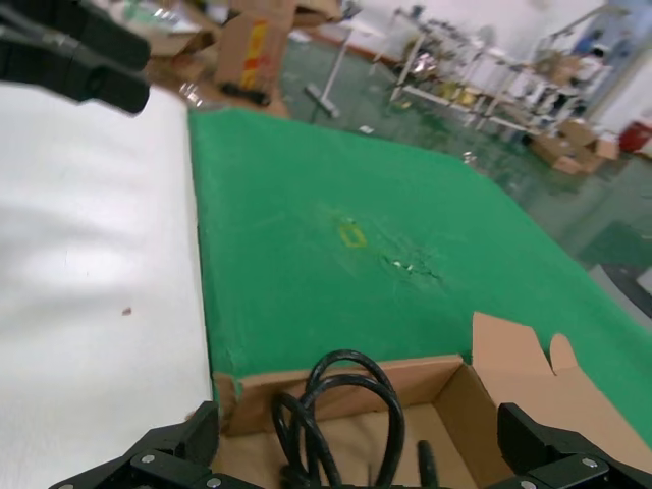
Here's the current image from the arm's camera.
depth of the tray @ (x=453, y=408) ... 31.2 centimeters
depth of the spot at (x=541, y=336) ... 46.4 centimeters
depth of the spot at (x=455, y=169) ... 78.9 centimeters
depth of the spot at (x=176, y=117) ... 55.3 centimeters
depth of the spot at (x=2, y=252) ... 29.8 centimeters
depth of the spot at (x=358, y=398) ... 28.0 centimeters
